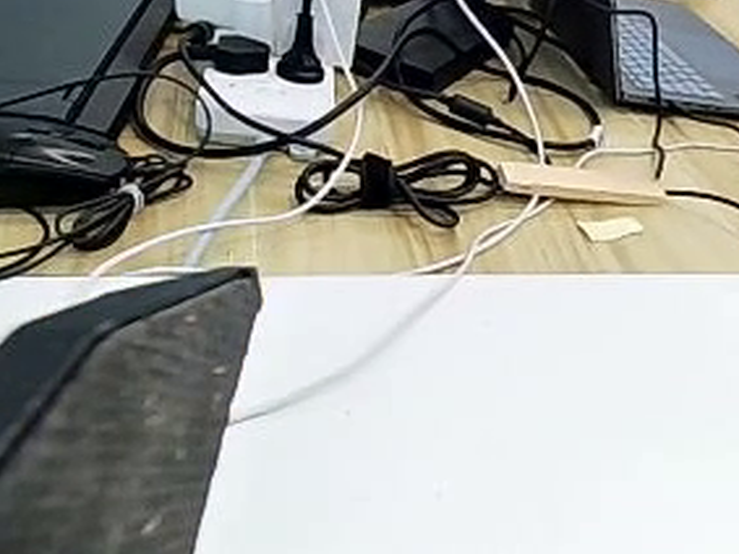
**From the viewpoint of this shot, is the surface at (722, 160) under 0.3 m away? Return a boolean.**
false

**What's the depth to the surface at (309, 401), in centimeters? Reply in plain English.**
Relative to the camera, the surface at (309, 401) sits at a depth of 37.1 cm.

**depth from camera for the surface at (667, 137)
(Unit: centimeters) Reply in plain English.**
The camera sees the surface at (667, 137) at a depth of 66.8 cm.

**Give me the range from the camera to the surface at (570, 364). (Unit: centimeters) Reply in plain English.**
The depth of the surface at (570, 364) is 40.7 cm.

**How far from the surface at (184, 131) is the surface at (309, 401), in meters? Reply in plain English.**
The actual distance between the surface at (309, 401) and the surface at (184, 131) is close to 0.255 m.

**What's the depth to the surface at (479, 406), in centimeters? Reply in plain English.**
From the lens, the surface at (479, 406) is about 37.7 cm away.

